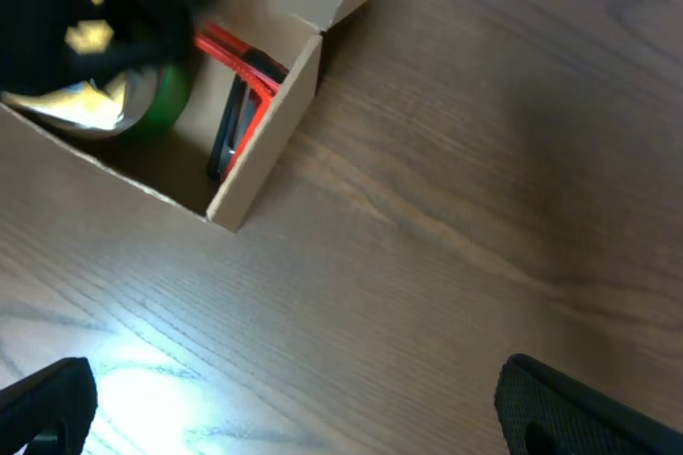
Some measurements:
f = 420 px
Approach-axis distance from fingertips to the box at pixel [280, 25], please. (in meters) Tell me briefly.

Around 0.224 m forward.

Determine the lateral and vertical displacement of the end effector required to align it with the box in the gripper's frame. (in meters) Answer in a sentence.

Adjust 0.009 m to the left and 0.080 m up.

